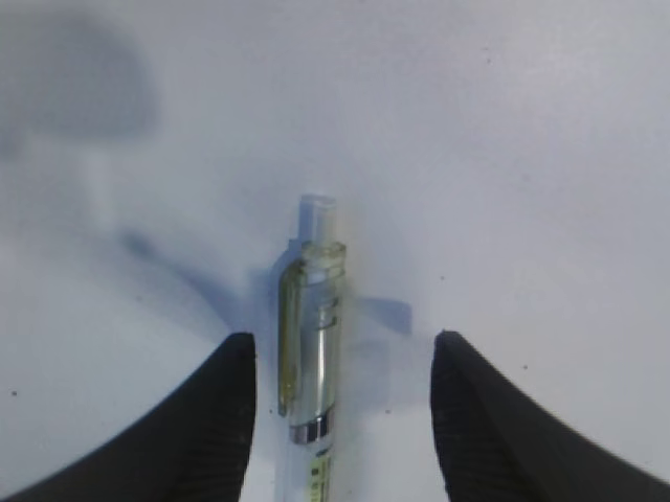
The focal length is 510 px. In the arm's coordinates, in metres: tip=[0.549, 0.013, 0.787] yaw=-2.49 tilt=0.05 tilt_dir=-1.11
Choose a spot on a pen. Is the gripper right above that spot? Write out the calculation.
Pen: pixel (312, 281)
Spot straight below the gripper: (344, 352)
Offset right in the picture ~ -0.007 m
Offset up in the picture ~ 0.020 m
Picture right, in the arm's axes = (cos(yaw), sin(yaw)) = (cos(-2.49), sin(-2.49)) = (-0.795, -0.606)
Picture up, in the arm's axes = (-sin(yaw), cos(yaw)) = (0.606, -0.795)
Move = offset right * picture right + offset up * picture up = -0.007 * (-0.795, -0.606) + 0.020 * (0.606, -0.795) = (0.018, -0.012) m
Goal = tip + move = (0.549, 0.013) + (0.018, -0.012) = (0.567, 0.001) m
Distance to move = sqrt(0.018**2 + (-0.012)**2) = 0.022 m
Lined up (within 0.02 m)? 0.022 >= 0.02, so no
